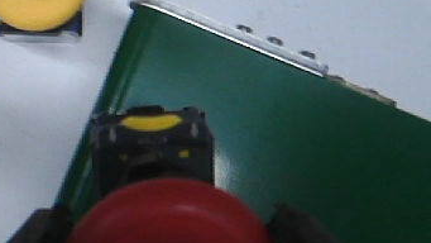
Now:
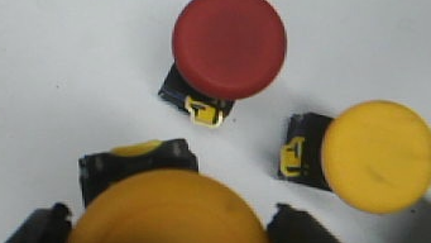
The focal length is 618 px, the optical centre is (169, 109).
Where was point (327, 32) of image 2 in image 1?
out of view
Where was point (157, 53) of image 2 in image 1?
out of view
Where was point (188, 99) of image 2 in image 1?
out of view
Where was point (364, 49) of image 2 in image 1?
out of view
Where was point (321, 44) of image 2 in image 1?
out of view
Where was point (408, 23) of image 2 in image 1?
out of view
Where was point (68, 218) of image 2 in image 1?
on the gripper
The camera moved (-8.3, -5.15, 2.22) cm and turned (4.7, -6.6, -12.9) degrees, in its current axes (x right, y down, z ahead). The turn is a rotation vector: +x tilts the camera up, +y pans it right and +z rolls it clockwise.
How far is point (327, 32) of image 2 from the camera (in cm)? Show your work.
Match in image 1: out of view, so can't triangulate
Estimated depth ≈ 28.6 cm
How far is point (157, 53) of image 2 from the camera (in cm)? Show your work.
Match in image 1: out of view, so can't triangulate
Estimated depth ≈ 28.1 cm
